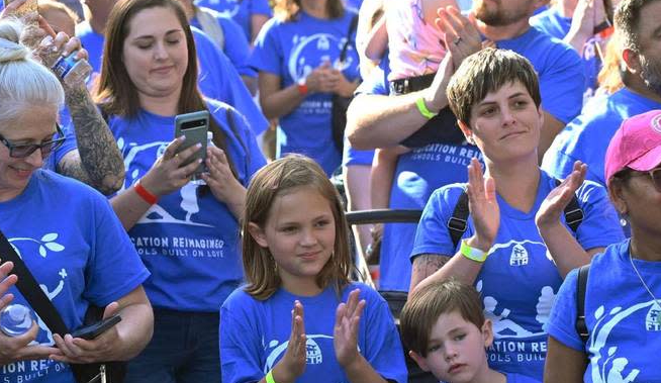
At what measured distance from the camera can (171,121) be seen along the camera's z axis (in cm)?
529

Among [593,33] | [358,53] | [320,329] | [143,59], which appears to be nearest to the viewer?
[320,329]

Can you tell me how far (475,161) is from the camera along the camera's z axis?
4.59m

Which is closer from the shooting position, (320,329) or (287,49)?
(320,329)

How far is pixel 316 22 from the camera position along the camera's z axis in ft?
29.5

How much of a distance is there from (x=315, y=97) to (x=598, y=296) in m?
5.12

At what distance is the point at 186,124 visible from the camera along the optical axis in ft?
16.2

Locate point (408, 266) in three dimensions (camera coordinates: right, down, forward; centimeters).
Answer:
(29, 27, 567)

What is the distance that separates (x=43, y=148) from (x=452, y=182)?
1812 millimetres

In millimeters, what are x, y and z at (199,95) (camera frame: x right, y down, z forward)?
(-452, -332, 5372)

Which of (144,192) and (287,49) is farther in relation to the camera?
(287,49)

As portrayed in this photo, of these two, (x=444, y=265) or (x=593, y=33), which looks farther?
(x=593, y=33)

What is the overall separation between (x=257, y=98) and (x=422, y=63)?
323cm

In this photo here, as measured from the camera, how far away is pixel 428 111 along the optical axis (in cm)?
551

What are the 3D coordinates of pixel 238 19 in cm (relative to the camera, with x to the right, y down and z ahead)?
(-64, -119, 1072)

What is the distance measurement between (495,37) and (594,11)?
3.88 ft

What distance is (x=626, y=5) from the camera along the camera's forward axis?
5055 mm

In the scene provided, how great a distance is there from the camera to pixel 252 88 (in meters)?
8.95

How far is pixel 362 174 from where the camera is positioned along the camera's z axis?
7121 millimetres

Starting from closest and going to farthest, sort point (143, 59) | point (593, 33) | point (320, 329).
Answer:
point (320, 329) < point (143, 59) < point (593, 33)

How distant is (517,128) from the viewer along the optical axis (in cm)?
475

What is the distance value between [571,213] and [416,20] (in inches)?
61.8

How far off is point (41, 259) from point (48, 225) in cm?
10
